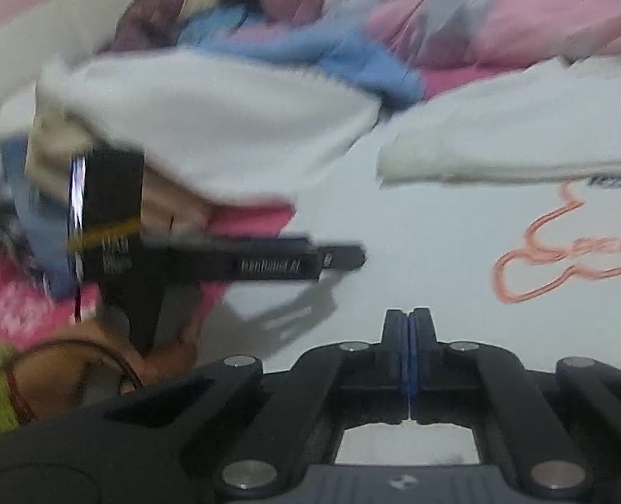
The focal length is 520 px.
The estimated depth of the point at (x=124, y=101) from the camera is fifty-five centimetres.
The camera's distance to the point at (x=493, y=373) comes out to nine centimetres.
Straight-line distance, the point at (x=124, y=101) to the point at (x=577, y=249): forty-nine centimetres.
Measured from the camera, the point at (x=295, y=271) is thirty-three centimetres away.
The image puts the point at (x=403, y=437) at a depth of twenty-three centimetres.
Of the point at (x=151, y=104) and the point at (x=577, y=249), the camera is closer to the point at (x=577, y=249).
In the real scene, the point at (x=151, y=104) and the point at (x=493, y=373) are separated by fifty-four centimetres, point to point.
